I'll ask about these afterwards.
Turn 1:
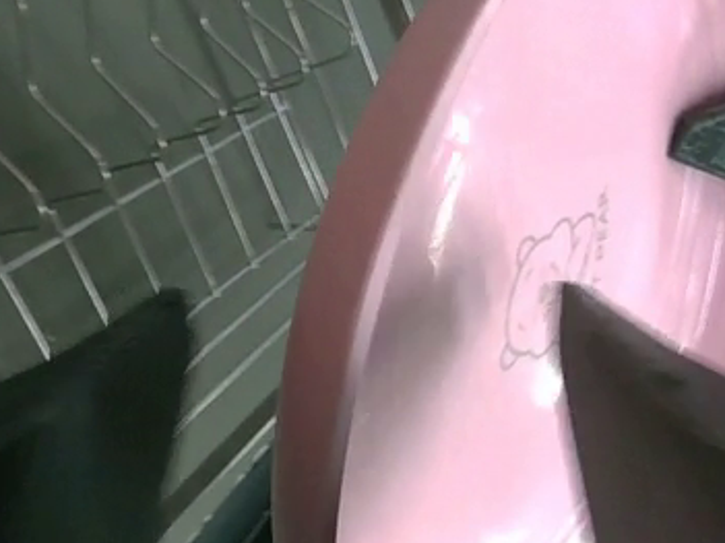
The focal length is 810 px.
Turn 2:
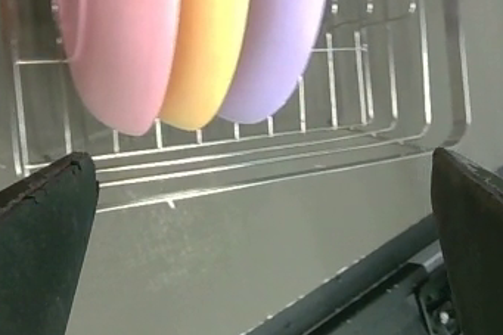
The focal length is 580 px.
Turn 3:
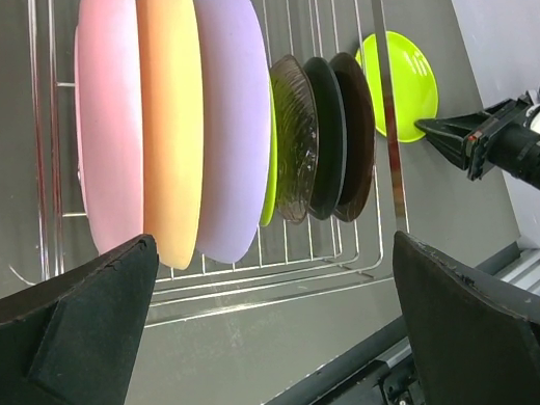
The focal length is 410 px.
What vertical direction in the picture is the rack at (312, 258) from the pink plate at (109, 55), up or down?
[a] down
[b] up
[a] down
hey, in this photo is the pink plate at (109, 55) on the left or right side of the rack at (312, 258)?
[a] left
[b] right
[a] left
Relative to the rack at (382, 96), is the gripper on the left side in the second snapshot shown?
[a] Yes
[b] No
[a] Yes
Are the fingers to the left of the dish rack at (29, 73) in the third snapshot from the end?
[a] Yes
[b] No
[b] No
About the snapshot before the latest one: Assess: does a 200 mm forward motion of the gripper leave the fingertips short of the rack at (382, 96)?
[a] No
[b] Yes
[b] Yes
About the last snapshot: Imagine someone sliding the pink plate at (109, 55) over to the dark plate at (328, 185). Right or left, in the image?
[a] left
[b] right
[b] right
